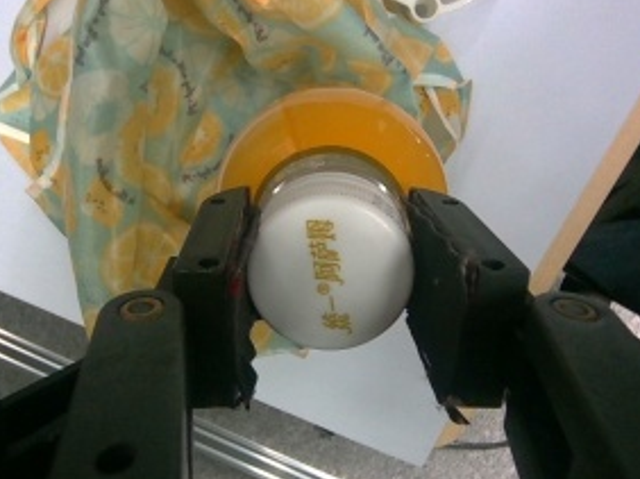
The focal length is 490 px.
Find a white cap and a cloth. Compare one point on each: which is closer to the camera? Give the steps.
White cap: pixel (332, 264), depth ≈ 9.2 cm
Cloth: pixel (105, 112), depth ≈ 22.9 cm
Compare the depths: 9.2 < 22.9
Closer: white cap
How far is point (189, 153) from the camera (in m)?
0.339
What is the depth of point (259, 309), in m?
0.096
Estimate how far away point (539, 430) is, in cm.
6.9
